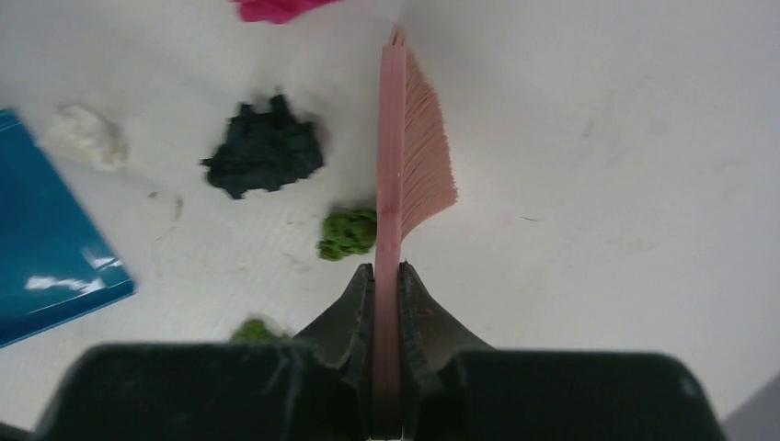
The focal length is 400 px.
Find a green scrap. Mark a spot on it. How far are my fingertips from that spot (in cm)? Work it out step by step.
Where the fingertips would meet: at (387, 271), depth ≈ 14.9 cm
Green scrap: at (348, 227), depth ≈ 25.4 cm
Ahead = object depth − fingertip depth = 25.4 − 14.9 = 10.5 cm
Right of the fingertips ≈ -2.6 cm
Down from the fingertips ≈ -1.6 cm
Distance = √(ahead² + right² + down²) = √(10.5² + (-2.6)² + (-1.6)²) = 10.9 cm
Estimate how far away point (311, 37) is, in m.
0.220
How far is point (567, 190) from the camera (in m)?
0.265
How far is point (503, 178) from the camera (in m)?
0.258
